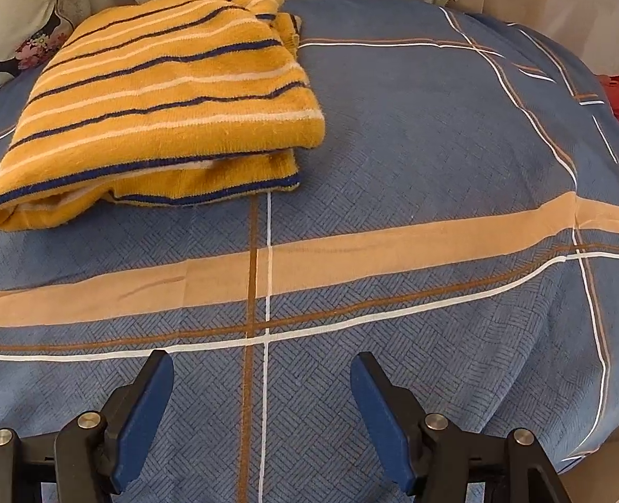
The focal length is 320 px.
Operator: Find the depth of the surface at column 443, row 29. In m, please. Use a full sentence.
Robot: The camera sees the surface at column 443, row 29 at a depth of 0.273 metres.
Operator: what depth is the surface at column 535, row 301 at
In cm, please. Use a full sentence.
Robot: The distance from the camera to the surface at column 535, row 301 is 13.5 centimetres.
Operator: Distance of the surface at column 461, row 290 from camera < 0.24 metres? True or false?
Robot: True
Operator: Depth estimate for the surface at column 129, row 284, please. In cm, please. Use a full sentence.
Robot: From the lens, the surface at column 129, row 284 is about 14.6 centimetres away.
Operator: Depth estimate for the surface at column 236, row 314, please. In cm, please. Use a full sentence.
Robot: The distance between the lens and the surface at column 236, row 314 is 14.2 centimetres.
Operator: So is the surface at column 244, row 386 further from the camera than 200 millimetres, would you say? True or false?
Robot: False
